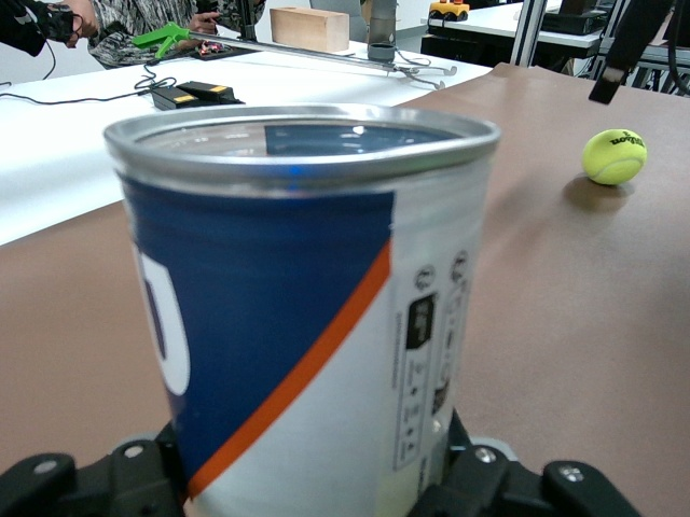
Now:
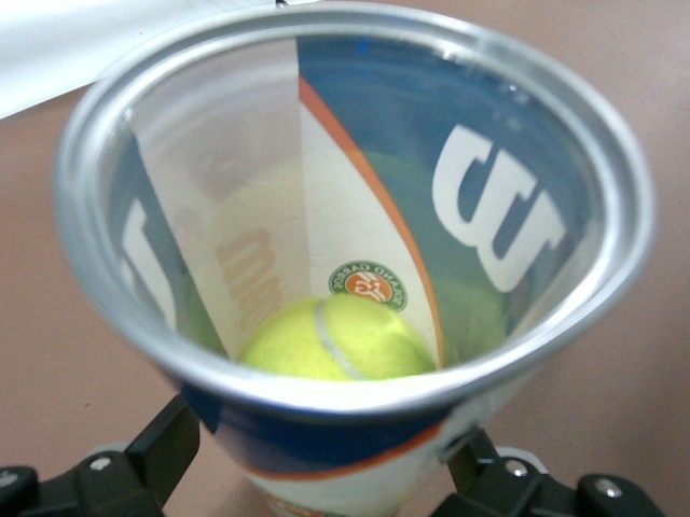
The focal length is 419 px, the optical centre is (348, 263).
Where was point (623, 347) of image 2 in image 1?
[637, 451]
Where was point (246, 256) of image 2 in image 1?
hidden
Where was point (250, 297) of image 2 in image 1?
hidden
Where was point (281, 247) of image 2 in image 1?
hidden
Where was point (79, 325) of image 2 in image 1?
[49, 442]
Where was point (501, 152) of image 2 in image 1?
moved
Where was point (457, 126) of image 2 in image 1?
moved
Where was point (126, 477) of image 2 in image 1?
on the gripper
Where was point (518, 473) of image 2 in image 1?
on the gripper
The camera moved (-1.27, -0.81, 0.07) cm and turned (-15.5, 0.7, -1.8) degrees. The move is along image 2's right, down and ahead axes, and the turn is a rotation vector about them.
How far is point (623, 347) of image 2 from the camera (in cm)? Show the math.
Match in image 1: (637, 451)
Lens distortion: small
Without the rotation = (637, 451) rotated by (15.5, -0.7, 1.8) degrees = (603, 334)
Disparity in x = 603 - 623 = -20 px
Pixels from centre = 603 - 348 = 255 px
Depth = (focal length × move right - pixels from centre × move ahead) / disparity = (419 × (-1.27) - 255 × 0.07) / (-20) = (-532.13 - 17.85) / (-20) = -549.98 / (-20) = 27.5 cm
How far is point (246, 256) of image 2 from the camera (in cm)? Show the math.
Match in image 1: hidden, so can't triangulate
Estimated depth ≈ 17.1 cm
